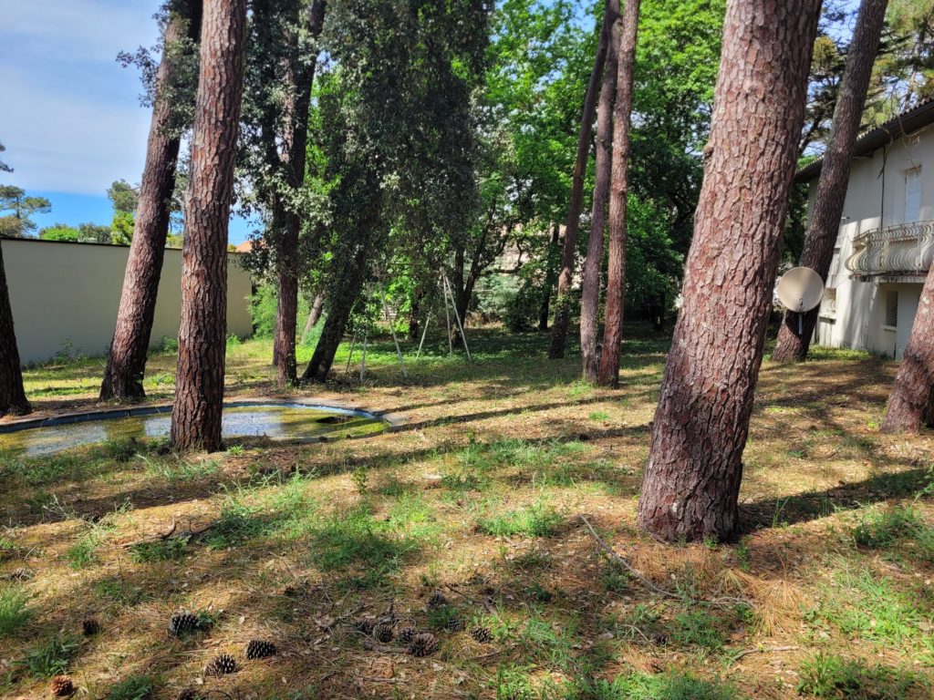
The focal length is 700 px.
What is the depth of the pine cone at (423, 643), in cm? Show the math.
Edges: (408, 645), (438, 645)
Real size ≈ 12.5 cm
Size in pixels = 438 − 408 = 30 px
Distance from the camera = focal length × real size / size in pixels = 700 × 12.5 / 30 = 291.7 cm
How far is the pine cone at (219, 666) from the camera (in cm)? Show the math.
Edges: (205, 669), (238, 662)
Real size ≈ 13.4 cm
Size in pixels = √((238 − 205)² + (669 − 662)²) = 34 px
Distance from the camera = focal length × real size / size in pixels = 700 × 13.4 / 34 = 275.9 cm
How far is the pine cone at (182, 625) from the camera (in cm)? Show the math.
Edges: (168, 624), (200, 624)
Real size ≈ 14.2 cm
Size in pixels = 200 − 168 = 32 px
Distance from the camera = focal length × real size / size in pixels = 700 × 14.2 / 32 = 310.6 cm
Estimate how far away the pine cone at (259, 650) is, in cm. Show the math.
Edges: (245, 651), (277, 648)
Real size ≈ 13.3 cm
Size in pixels = √((277 − 245)² + (651 − 648)²) = 32 px
Distance from the camera = focal length × real size / size in pixels = 700 × 13.3 / 32 = 290.9 cm
